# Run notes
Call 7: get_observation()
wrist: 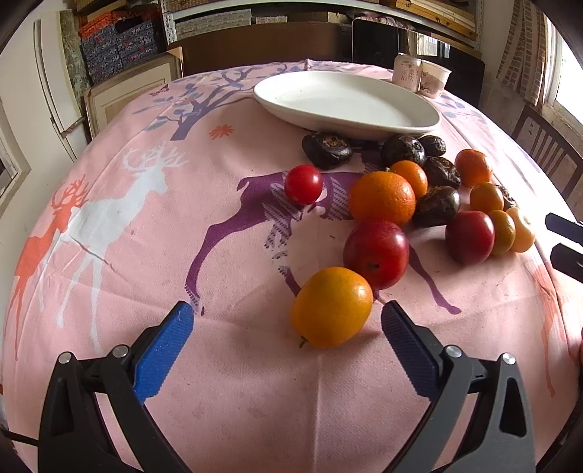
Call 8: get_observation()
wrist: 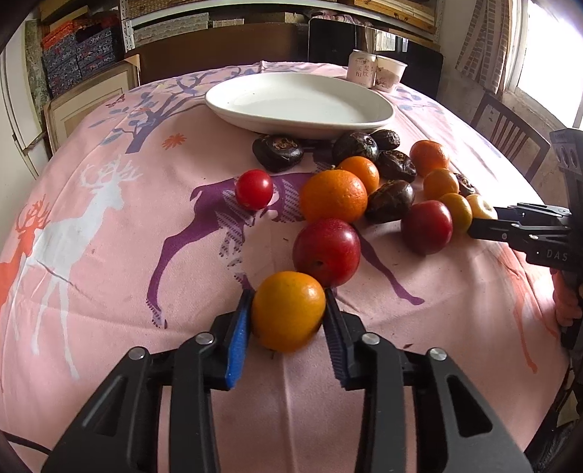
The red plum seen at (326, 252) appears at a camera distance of twelve centimetres.
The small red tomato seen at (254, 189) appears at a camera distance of sixteen centimetres.
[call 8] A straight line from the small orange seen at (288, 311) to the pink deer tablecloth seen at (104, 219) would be nineteen centimetres long.
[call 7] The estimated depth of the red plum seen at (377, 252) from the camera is eleven centimetres.
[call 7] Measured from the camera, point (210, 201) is eighteen centimetres away.
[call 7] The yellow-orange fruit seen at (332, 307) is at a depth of nine centimetres.
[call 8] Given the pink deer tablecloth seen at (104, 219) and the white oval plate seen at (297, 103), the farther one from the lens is the white oval plate.
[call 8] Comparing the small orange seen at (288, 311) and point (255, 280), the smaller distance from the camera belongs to the small orange seen at (288, 311).
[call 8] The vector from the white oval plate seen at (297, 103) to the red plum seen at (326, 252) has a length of twenty-eight centimetres.
